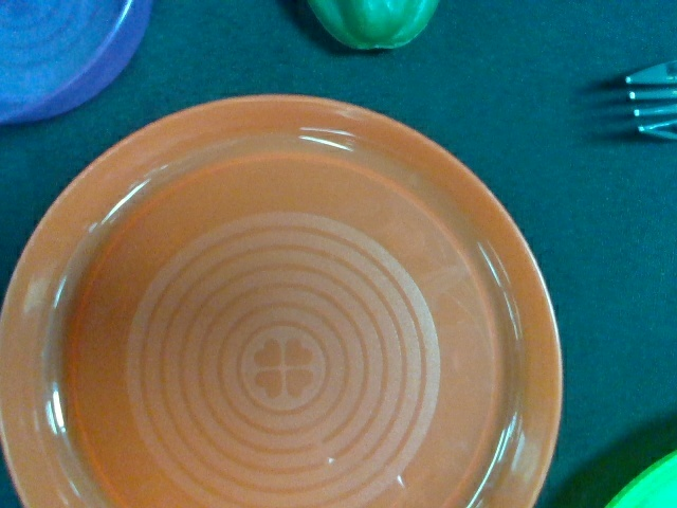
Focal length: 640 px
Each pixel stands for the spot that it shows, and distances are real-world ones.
Q: From the spot at pixel [102, 265], how far is the spot at pixel [619, 400]? A rough figure will do.
A: Approximately 7 inches.
Q: Checking: how far is the spot at pixel [397, 119] from the spot at pixel [357, 375]? A rough figure will do.
A: approx 4 inches
Q: Checking: how far is the spot at pixel [199, 231] from the spot at pixel [146, 178]? A rough figure will do.
A: Approximately 1 inch.
